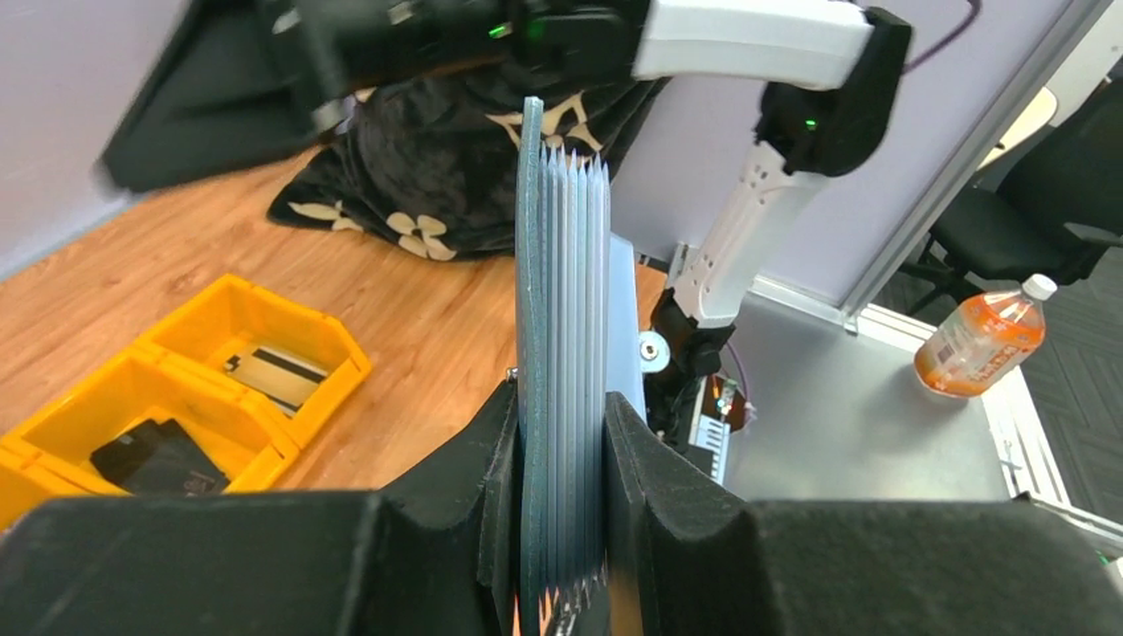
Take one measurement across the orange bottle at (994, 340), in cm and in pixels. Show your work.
Real span ~ 10.8 cm
Edge pixels: (963, 302), (1015, 366)
Span in the image = sqrt((1015 - 963)**2 + (366 - 302)**2) = 82 px
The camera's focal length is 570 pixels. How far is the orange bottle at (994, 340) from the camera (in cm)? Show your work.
Distance from the camera = focal length * real span / span in the image = 570 * 10.8 / 82 = 75.1 cm
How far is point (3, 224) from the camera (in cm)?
63.9
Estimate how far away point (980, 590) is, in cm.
3.1
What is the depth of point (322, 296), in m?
0.720
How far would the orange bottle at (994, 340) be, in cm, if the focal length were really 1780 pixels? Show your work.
Distance from the camera = focal length * real span / span in the image = 1780 * 10.8 / 82 = 234.4 cm
